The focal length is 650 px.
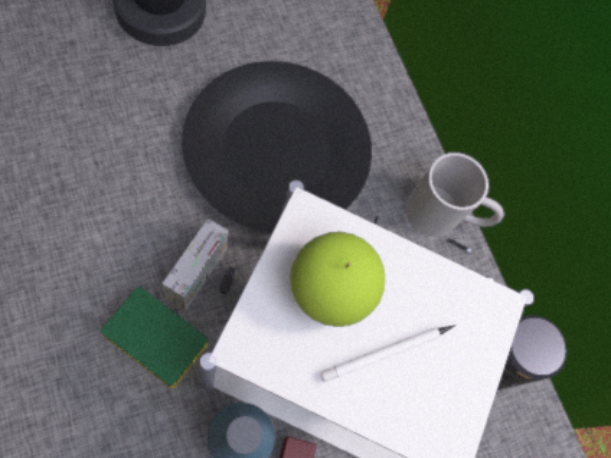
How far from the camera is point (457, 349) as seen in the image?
58.6 cm

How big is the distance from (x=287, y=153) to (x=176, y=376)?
0.310 meters

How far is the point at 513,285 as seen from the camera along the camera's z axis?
1387 millimetres

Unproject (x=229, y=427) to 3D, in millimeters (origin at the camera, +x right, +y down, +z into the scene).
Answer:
(-64, 167, 548)

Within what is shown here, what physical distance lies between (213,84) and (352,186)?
21.9cm

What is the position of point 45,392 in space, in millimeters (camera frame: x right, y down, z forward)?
(-278, 175, 695)

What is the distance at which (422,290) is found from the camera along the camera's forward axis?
0.601m

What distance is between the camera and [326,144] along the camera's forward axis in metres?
0.839

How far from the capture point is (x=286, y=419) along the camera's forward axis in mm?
714

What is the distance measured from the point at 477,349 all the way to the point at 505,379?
5.25 inches

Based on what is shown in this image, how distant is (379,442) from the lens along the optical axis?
54.9cm

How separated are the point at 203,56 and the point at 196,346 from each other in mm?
389

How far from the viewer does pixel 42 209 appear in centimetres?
76.1

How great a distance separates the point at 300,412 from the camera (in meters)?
0.719

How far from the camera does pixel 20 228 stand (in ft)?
2.461

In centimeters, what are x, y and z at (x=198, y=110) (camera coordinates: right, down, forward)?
(-13.4, -14.9, 81.3)

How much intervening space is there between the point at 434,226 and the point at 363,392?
0.291 m

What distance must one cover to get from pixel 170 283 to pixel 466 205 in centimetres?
37.1
